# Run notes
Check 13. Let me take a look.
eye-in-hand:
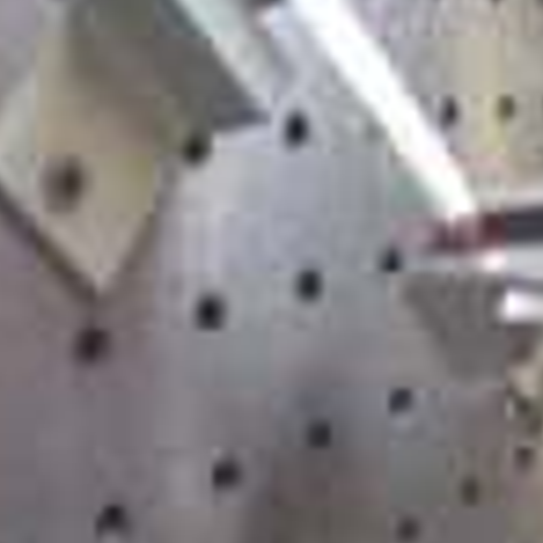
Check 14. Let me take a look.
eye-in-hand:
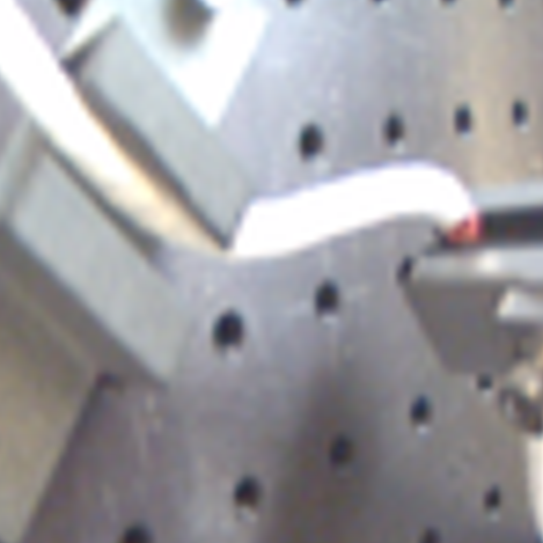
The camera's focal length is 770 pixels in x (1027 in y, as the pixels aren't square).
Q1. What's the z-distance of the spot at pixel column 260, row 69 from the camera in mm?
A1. Maybe 149 mm.

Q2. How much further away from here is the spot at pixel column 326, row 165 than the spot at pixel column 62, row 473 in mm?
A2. I'd say 34 mm.

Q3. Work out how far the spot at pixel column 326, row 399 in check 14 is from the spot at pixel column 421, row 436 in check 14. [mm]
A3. That's roughly 30 mm.

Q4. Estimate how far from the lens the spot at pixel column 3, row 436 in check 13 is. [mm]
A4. Maybe 121 mm.

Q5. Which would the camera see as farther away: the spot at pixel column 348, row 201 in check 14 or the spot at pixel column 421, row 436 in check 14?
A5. It's the spot at pixel column 421, row 436 in check 14.

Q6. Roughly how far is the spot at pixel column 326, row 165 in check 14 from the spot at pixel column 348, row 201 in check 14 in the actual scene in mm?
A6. ~36 mm

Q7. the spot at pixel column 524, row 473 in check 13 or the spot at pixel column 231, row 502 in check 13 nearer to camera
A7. Looks like the spot at pixel column 231, row 502 in check 13.

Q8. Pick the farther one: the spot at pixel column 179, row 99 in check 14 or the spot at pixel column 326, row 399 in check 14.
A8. The spot at pixel column 326, row 399 in check 14, it's more distant.

